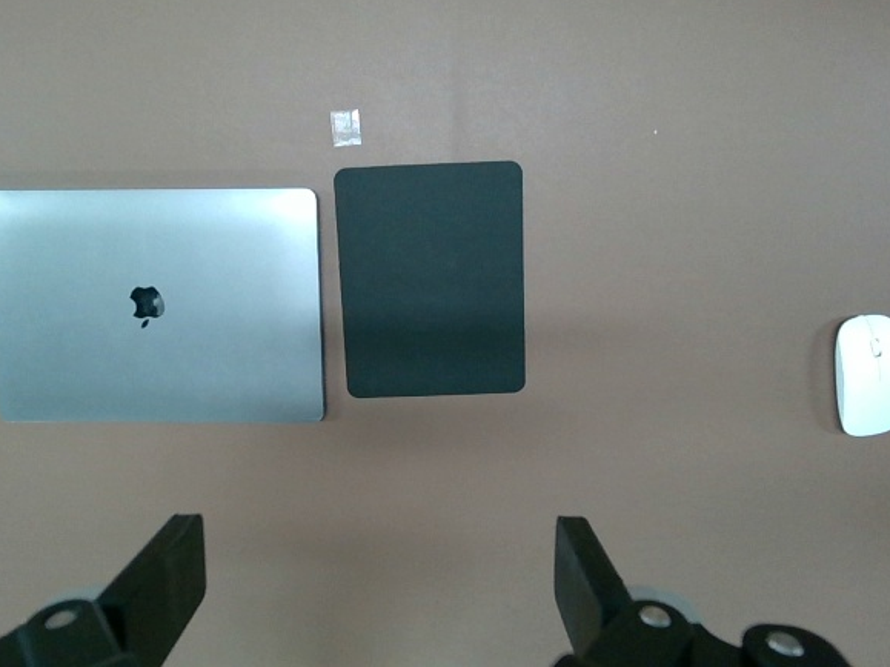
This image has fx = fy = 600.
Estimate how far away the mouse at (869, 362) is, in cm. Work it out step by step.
True size ≈ 10.9 cm
Endpoints: (869, 315), (869, 435)
Size in the image = 435 - 315 = 120 px
Distance = focal length * true size / size in the image = 600 * 10.9 / 120 = 54.5 cm
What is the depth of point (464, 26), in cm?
49.4
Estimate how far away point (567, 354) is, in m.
0.538
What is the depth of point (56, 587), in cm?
58.3
